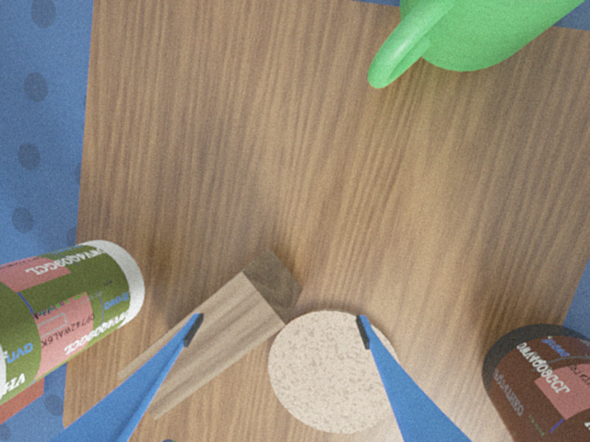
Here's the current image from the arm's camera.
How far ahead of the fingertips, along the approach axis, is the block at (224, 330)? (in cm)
around 0.8 cm

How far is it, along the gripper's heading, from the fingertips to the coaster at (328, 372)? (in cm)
around 4.5 cm

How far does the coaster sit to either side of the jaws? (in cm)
3.0 cm right

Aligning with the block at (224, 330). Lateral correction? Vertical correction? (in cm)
3.0 cm left, 1.2 cm down

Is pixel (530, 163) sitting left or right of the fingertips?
right

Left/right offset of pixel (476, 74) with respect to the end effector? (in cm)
10.8 cm right

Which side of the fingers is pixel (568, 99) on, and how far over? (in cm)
15.4 cm right

